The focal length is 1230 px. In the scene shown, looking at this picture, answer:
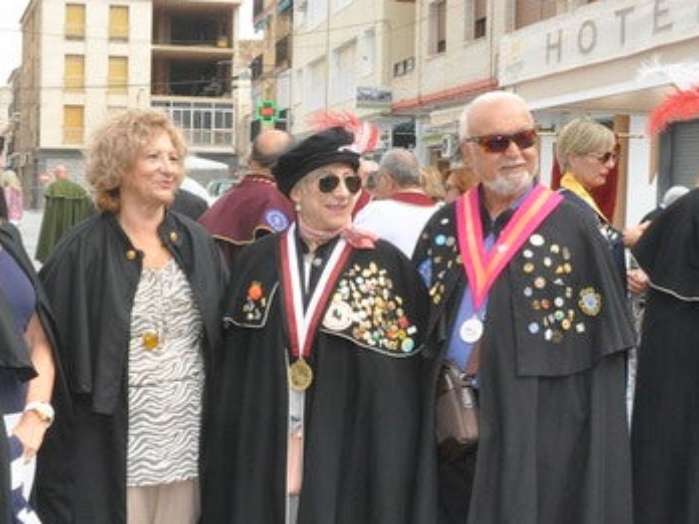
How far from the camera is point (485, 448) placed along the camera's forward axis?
3.99m

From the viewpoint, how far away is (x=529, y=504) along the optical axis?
155 inches

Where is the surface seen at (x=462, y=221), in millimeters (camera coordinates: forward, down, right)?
(4248, -134, 379)

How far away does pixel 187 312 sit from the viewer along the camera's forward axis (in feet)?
13.5

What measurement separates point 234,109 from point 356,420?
58938 millimetres

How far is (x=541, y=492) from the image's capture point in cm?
401

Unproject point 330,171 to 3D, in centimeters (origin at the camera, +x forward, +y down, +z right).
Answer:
(410, -30, -7)

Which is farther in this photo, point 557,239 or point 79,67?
point 79,67

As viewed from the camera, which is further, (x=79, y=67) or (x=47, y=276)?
(x=79, y=67)

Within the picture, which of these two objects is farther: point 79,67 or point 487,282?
point 79,67

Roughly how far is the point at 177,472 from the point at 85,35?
60.5 m

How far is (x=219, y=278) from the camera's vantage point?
14.0ft

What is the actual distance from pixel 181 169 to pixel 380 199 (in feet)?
9.77

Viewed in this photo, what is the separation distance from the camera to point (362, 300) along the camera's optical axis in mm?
4052

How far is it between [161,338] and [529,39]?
40.3 feet

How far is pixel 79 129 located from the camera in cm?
6502

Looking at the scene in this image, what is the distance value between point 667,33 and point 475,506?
9104 mm

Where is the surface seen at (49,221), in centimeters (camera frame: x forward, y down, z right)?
(1327, -44, -329)

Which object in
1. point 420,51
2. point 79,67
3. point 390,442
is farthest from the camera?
point 79,67

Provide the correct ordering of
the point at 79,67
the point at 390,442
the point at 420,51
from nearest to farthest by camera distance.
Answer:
the point at 390,442
the point at 420,51
the point at 79,67

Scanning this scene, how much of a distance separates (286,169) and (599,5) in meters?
10.5

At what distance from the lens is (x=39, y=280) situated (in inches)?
156

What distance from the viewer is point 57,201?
13.0 meters
